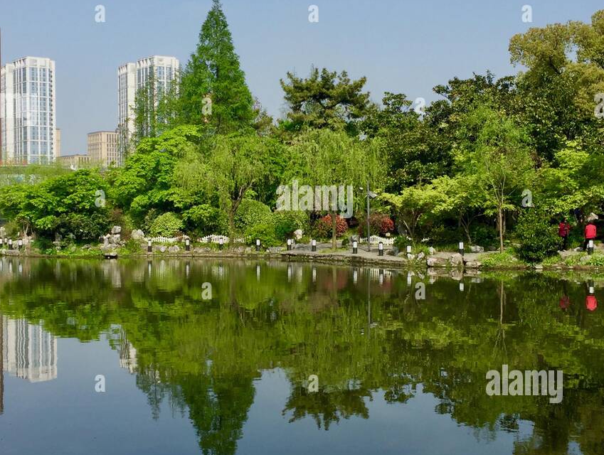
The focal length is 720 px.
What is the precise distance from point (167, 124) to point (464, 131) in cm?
2460

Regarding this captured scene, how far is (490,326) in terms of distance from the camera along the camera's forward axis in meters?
16.1

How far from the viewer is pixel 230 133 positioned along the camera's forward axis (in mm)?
46913

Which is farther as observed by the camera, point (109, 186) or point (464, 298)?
point (109, 186)

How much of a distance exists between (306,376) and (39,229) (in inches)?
1382

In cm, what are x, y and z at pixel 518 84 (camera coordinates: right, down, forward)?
(1221, -806, 4013)

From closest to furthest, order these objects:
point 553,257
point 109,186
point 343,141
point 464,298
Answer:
1. point 464,298
2. point 553,257
3. point 343,141
4. point 109,186

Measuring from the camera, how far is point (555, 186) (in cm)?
3216

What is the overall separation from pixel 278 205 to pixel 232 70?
500 inches

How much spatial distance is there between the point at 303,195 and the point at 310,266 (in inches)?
258

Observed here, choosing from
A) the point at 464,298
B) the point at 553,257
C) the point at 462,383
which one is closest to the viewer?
the point at 462,383

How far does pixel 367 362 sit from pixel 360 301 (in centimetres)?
778

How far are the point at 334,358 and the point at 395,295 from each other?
30.0 feet

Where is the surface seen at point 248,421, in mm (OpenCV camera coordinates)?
(-715, 2609, 9597)

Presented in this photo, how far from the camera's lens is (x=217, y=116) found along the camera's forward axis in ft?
159

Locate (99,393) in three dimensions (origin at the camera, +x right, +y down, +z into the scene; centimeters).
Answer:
(-317, 261, 1129)

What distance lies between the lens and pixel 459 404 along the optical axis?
34.0ft

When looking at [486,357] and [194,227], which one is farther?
[194,227]

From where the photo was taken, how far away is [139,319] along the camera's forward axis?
17.8 metres

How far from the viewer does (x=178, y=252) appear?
3965cm

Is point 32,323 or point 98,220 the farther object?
point 98,220

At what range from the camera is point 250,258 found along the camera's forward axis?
37574 millimetres

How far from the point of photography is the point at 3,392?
11.6 m
